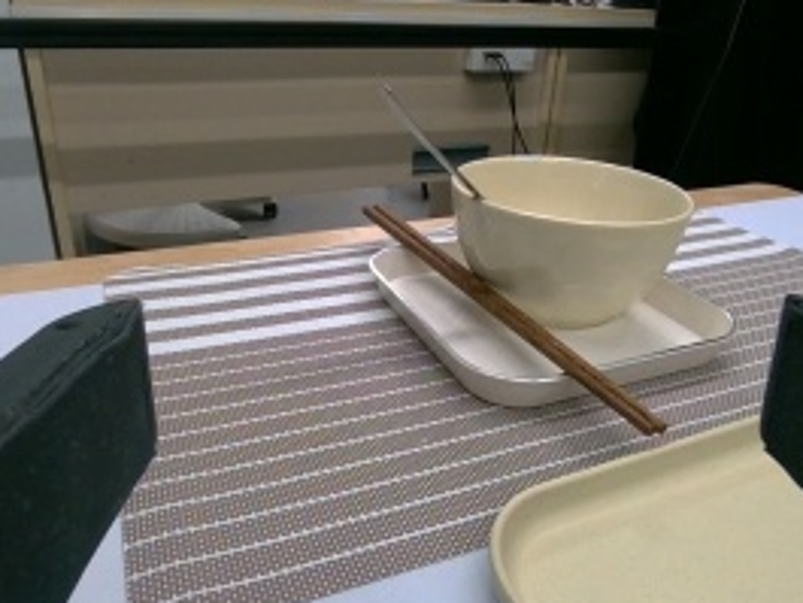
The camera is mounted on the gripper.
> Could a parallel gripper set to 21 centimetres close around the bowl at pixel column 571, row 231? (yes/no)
yes
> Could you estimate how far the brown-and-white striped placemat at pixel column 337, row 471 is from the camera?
23.6 centimetres
